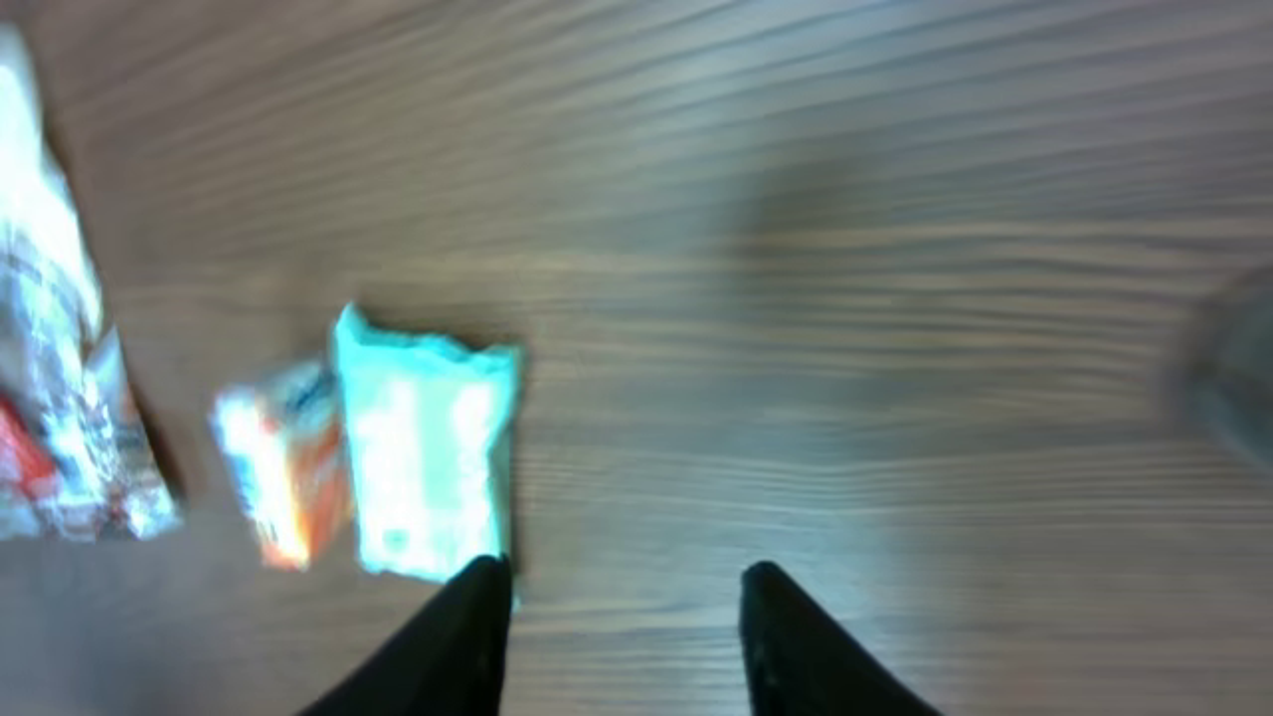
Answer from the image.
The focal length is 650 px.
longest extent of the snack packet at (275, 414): 7.5 centimetres.
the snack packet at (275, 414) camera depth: 24.5 centimetres.
